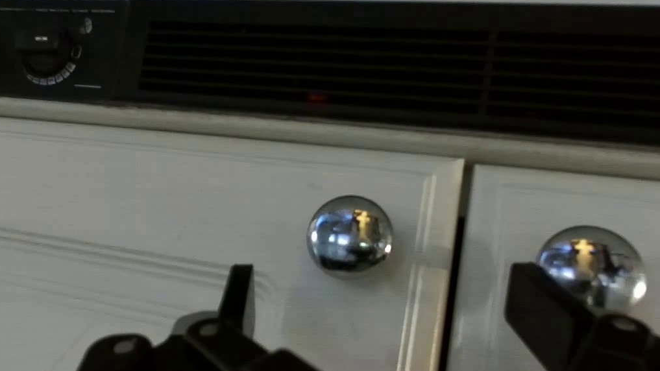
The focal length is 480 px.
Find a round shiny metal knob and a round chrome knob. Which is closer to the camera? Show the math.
Round shiny metal knob: at (590, 259), depth ≈ 15.7 cm
Round chrome knob: at (350, 226), depth ≈ 18.0 cm
Comparison: 15.7 < 18.0
Closer to the camera: round shiny metal knob
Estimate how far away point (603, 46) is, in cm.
17.4
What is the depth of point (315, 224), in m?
0.183
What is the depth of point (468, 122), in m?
0.183
